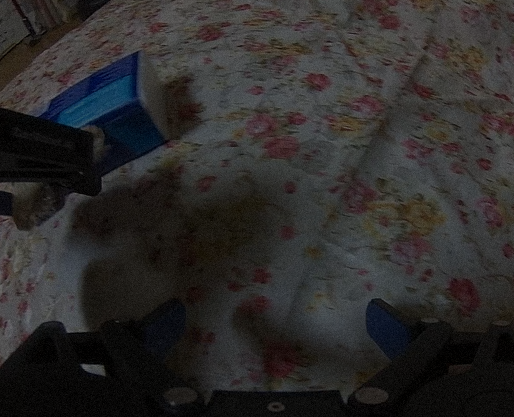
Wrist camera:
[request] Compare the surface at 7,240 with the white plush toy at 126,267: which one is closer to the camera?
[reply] The surface at 7,240 and the white plush toy at 126,267 differ in depth, and the closer of them is the white plush toy at 126,267.
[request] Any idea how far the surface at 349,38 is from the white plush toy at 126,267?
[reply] A string stretched from the surface at 349,38 to the white plush toy at 126,267 would measure 30.9 centimetres.
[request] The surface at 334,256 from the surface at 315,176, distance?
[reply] The vector from the surface at 334,256 to the surface at 315,176 has a length of 5.9 centimetres.
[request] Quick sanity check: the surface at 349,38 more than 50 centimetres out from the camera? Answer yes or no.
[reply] No
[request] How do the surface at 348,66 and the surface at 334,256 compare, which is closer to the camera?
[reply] Between the surface at 348,66 and the surface at 334,256, the one that comes first in depth is the surface at 334,256.
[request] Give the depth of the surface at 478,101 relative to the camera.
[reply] In this image, the depth of the surface at 478,101 is roughly 24.4 centimetres.
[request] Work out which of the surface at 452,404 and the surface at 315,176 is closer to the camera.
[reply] Out of the surface at 452,404 and the surface at 315,176, closest to the camera is the surface at 452,404.
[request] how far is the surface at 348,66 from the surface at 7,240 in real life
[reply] The distance of the surface at 7,240 from the surface at 348,66 is about 37.8 centimetres.
